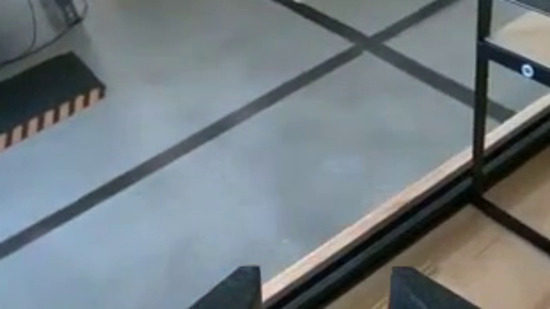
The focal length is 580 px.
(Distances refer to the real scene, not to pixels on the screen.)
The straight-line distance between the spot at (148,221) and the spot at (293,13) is 1.27 m.
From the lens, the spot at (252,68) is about 2.30 m away.
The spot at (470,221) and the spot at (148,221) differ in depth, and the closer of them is the spot at (470,221).
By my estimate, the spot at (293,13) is 2.59 m from the camera.
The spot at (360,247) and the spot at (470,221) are 0.09 m apart.
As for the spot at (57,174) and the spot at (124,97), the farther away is the spot at (124,97).
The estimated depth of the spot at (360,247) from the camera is 0.41 m.
